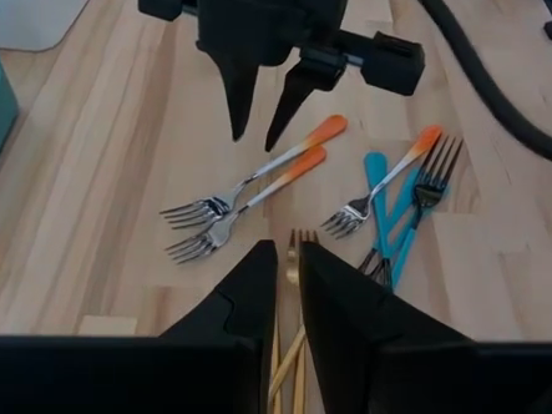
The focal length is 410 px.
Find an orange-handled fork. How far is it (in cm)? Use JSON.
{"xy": [209, 208], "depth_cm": 34.9}
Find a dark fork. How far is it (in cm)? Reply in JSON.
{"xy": [434, 176], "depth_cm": 36.1}
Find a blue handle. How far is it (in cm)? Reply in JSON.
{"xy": [375, 162], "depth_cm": 37.0}
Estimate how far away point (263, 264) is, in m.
0.09
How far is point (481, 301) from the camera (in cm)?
30.1
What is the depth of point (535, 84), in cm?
42.7
